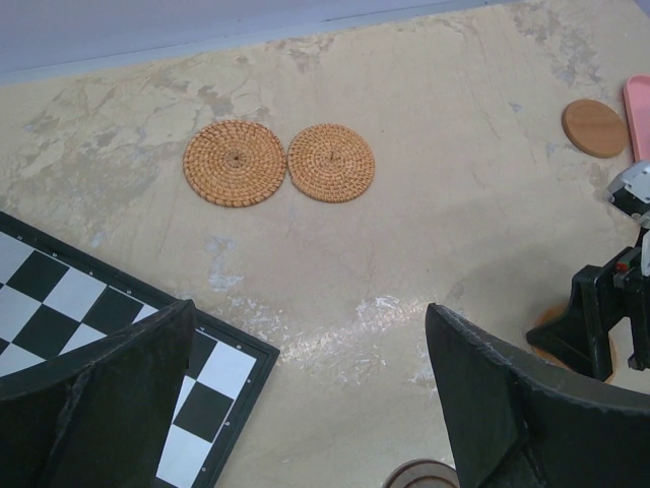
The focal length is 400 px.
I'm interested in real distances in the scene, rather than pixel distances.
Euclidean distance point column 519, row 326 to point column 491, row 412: 35.1 centimetres.
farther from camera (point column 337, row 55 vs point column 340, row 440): Point column 337, row 55.
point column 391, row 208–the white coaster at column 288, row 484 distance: White coaster not visible.
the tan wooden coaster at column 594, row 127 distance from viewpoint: 51.5 centimetres.
